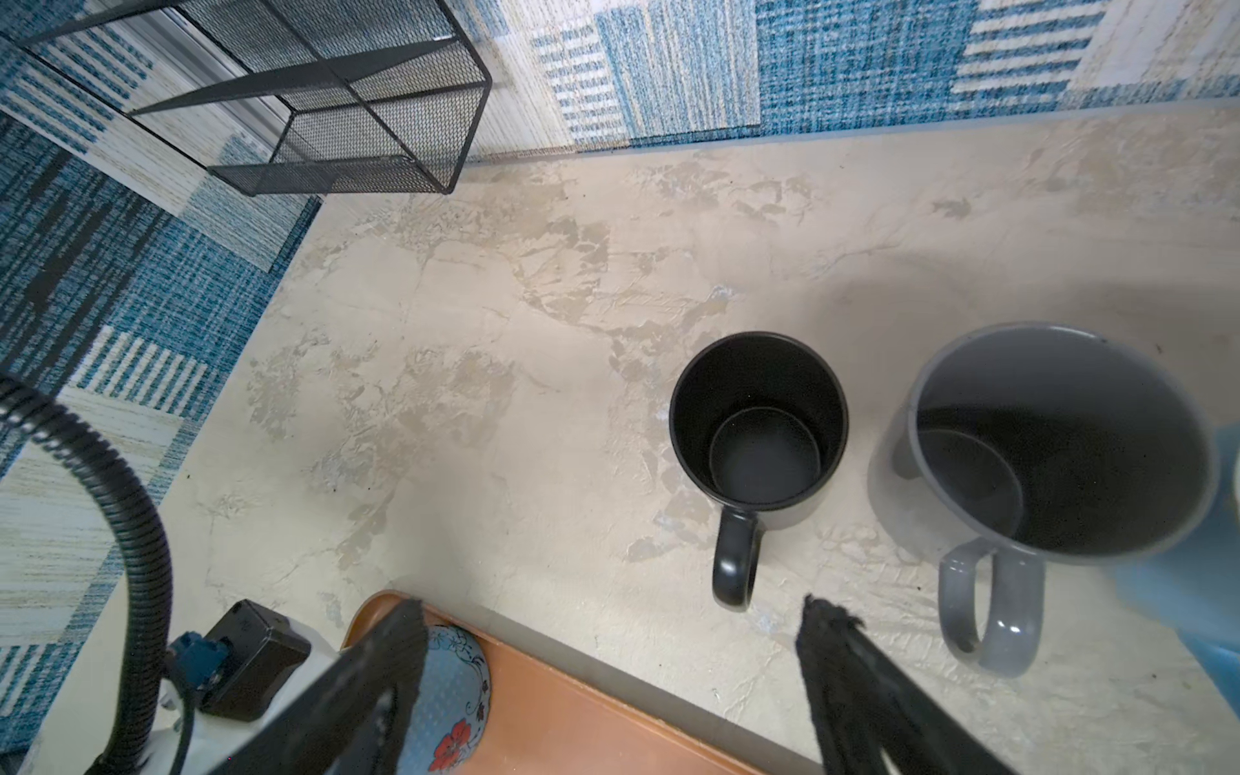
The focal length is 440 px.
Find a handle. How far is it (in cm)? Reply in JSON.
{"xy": [738, 544], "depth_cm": 20.3}
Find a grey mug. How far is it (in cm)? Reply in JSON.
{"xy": [1043, 456], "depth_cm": 21.4}
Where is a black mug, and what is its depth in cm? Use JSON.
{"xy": [759, 413], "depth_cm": 29.7}
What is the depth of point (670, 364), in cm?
33.5
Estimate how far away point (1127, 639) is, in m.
0.20
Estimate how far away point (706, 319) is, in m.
0.34
